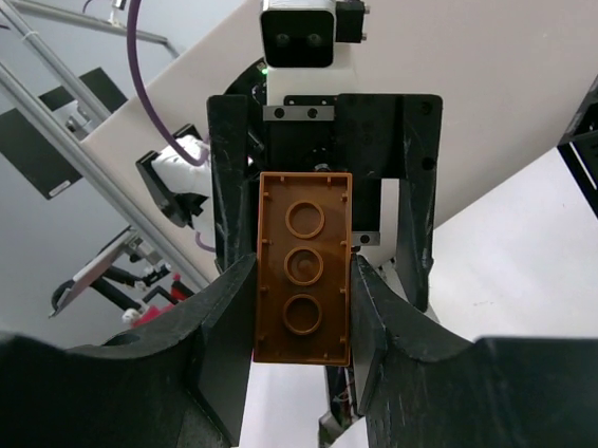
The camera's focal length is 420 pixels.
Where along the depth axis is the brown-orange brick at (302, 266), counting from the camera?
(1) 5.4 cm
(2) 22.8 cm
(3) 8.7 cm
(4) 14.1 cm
4
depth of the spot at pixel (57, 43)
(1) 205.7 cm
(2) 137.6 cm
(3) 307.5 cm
1
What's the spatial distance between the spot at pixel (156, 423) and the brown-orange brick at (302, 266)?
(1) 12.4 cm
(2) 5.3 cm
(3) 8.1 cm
3
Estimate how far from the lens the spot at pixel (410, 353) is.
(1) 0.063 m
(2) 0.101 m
1
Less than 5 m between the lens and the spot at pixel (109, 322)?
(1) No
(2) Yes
2
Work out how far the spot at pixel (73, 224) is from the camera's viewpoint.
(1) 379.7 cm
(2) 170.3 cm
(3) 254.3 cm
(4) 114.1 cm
3
